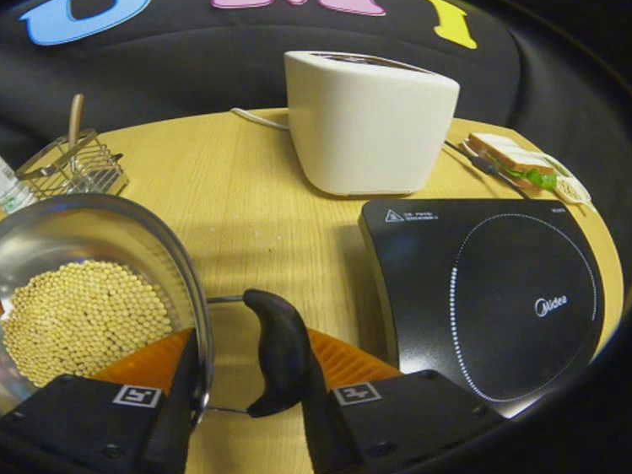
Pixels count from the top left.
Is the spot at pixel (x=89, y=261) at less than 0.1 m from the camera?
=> No.
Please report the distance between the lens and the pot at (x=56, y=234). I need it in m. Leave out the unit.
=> 0.134
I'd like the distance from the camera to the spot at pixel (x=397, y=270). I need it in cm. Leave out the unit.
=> 14.8
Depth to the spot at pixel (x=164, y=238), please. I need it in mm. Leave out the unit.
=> 131
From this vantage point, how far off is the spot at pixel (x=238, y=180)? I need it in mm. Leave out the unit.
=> 268
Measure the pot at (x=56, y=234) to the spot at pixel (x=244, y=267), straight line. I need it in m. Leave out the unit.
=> 0.179
